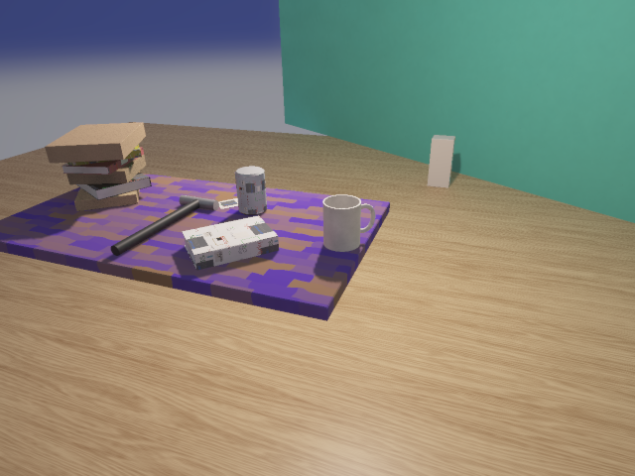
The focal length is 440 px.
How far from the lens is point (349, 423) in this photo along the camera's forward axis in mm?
1688

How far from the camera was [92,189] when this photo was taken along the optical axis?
1186 millimetres

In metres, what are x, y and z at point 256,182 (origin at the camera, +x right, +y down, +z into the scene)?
(-0.151, -0.136, 1.100)

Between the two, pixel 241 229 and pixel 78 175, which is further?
pixel 78 175

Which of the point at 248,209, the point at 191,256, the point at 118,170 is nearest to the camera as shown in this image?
the point at 191,256

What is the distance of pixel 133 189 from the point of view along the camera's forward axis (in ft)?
4.047

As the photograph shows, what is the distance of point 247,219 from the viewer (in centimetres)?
102.9

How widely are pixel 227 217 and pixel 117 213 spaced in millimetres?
298

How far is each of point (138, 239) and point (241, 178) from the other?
0.279 meters

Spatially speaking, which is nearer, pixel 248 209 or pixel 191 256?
pixel 191 256

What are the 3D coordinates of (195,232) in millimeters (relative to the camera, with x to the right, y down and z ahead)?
(-266, -12, 972)

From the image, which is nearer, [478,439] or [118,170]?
[118,170]

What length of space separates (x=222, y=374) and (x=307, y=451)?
0.540 meters

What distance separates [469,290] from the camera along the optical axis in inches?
97.95

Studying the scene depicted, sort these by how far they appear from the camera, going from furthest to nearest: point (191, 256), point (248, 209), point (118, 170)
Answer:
point (118, 170), point (248, 209), point (191, 256)

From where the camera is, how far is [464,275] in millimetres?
2630

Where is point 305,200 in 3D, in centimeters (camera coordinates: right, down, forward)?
(-3.4, -10.2, 122.2)

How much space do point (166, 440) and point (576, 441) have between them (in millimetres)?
1491

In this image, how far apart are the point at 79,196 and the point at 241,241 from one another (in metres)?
0.566

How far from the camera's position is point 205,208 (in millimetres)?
1175

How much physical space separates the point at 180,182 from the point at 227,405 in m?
0.936

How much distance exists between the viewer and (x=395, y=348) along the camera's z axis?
6.772 feet

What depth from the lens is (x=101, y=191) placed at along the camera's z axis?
1.175 m
